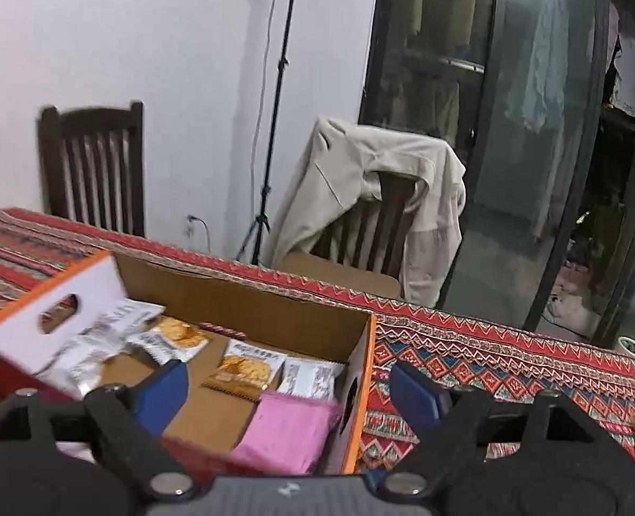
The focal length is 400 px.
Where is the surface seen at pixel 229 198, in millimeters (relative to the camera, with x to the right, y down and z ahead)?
(-439, -303, 1962)

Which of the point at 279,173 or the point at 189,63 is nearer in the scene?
the point at 189,63

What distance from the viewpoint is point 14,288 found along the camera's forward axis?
428mm

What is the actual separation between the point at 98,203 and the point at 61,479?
3.678ft

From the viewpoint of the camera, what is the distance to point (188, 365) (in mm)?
376

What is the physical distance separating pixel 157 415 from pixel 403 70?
2181mm

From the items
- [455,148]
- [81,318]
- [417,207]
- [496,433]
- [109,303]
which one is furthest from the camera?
[455,148]

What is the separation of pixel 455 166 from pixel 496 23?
1.04 meters

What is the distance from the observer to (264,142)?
184.4cm

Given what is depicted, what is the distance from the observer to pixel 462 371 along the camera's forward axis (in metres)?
0.44

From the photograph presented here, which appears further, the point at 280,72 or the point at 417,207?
the point at 280,72

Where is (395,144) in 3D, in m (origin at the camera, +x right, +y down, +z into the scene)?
(0.236, -0.337, 1.139)

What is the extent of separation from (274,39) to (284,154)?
0.57 meters

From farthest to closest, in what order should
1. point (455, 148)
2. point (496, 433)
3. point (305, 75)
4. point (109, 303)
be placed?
point (455, 148) > point (305, 75) > point (109, 303) > point (496, 433)

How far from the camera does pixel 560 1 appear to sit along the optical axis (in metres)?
1.58

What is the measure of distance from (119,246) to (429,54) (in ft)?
6.28

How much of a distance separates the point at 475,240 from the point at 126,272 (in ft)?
7.09

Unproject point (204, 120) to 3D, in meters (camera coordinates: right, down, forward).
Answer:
(-0.468, -0.584, 1.557)

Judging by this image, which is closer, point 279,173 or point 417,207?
point 417,207

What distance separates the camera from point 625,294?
70.67 inches

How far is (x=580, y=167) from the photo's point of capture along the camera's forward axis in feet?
5.32

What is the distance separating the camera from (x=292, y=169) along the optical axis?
1.82 metres

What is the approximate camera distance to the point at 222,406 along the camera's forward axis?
0.33 m
